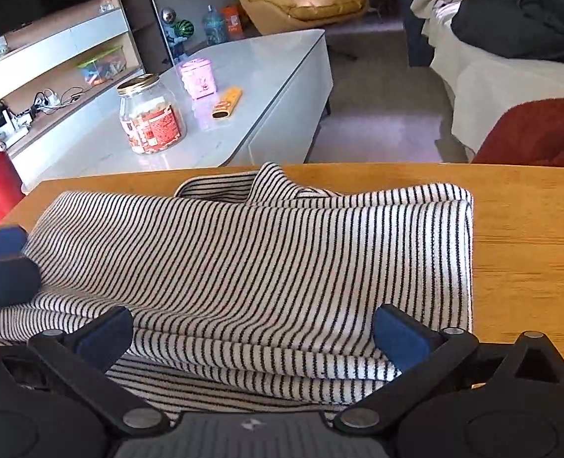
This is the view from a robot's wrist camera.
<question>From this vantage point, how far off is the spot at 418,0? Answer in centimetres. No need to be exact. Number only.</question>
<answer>154</answer>
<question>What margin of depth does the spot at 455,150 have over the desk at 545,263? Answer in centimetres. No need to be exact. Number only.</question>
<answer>104</answer>
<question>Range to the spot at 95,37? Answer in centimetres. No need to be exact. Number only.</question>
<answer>211</answer>
